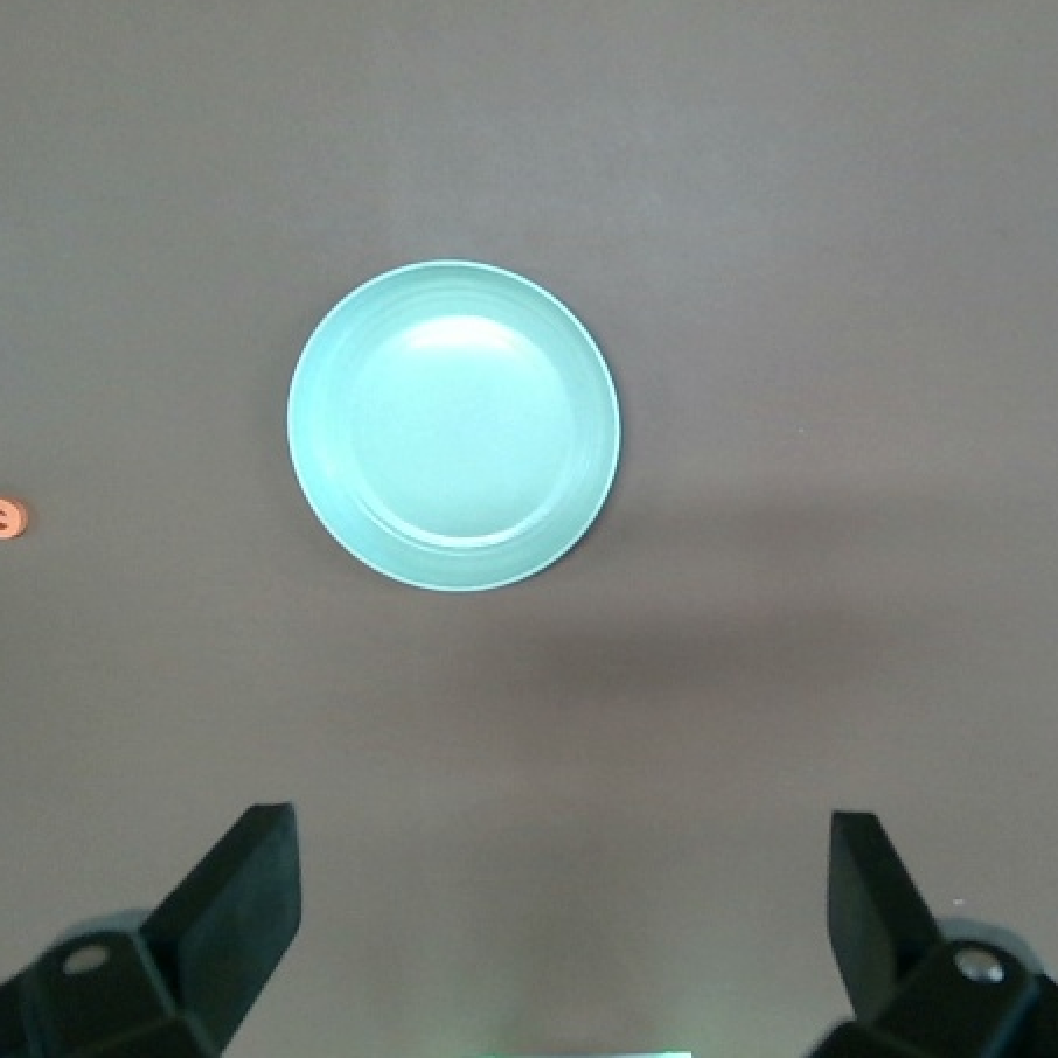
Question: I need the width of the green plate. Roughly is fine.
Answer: 0.20 metres

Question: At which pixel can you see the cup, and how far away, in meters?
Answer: not in frame

